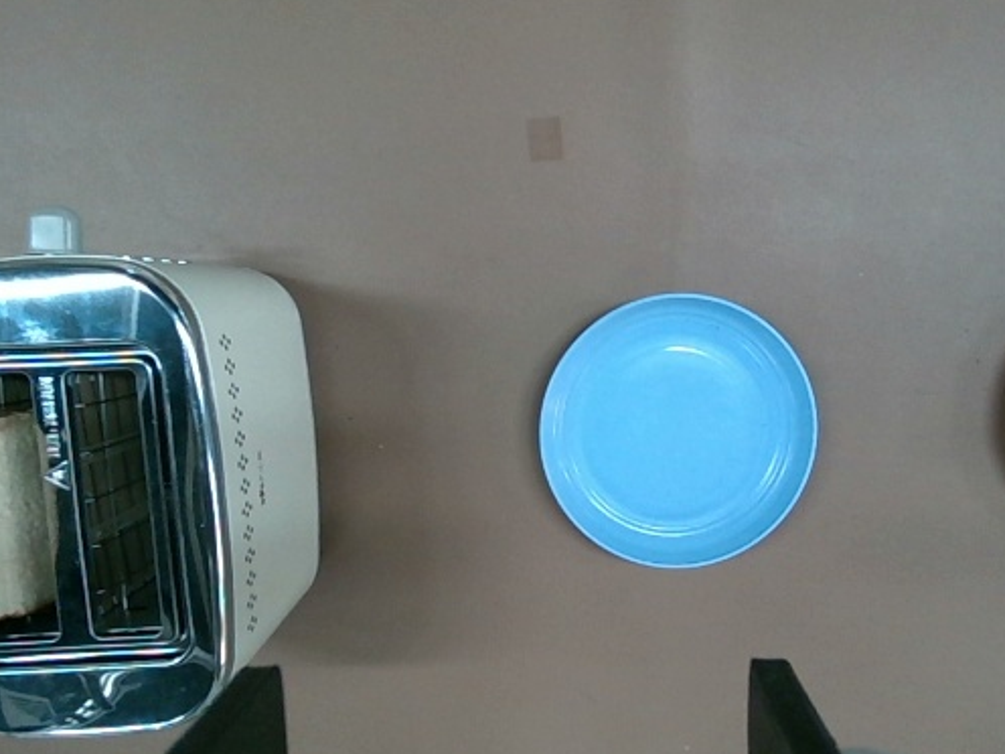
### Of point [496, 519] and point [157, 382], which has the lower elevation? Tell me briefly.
It's point [496, 519].

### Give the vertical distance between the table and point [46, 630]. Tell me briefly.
It's 7.0 inches up.

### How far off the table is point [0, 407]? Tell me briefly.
Its height is 6.6 inches.

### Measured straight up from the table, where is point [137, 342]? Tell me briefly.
Its height is 7.1 inches.

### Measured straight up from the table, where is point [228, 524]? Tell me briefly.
It's 6.7 inches up.

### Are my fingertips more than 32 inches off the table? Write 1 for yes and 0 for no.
0

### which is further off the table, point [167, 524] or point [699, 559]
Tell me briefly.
Point [167, 524] is higher.

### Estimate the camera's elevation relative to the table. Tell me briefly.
It's 22.4 inches up.

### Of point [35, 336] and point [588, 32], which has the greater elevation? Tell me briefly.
It's point [35, 336].

